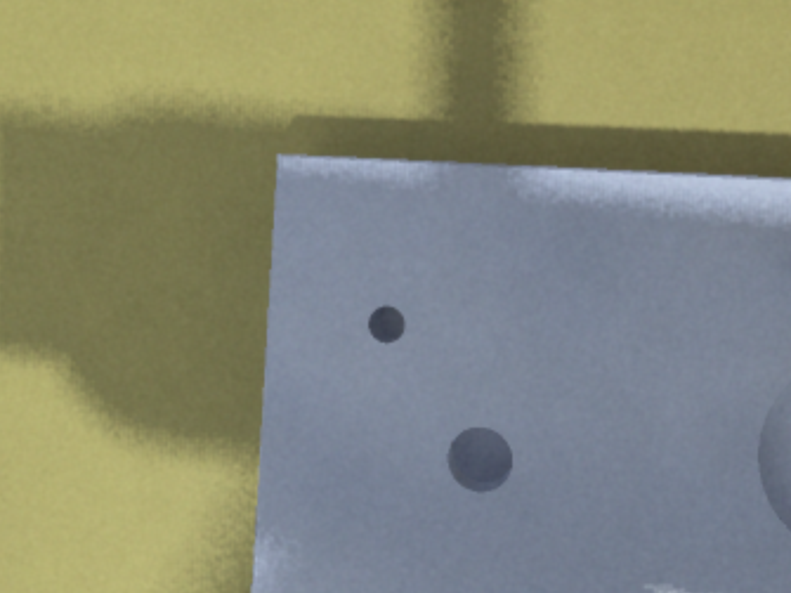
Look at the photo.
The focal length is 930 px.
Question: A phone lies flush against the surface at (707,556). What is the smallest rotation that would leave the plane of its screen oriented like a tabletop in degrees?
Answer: 0

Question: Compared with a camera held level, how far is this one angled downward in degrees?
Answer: 79

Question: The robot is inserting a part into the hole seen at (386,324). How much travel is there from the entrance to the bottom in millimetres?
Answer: 9

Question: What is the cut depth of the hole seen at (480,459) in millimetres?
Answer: 7

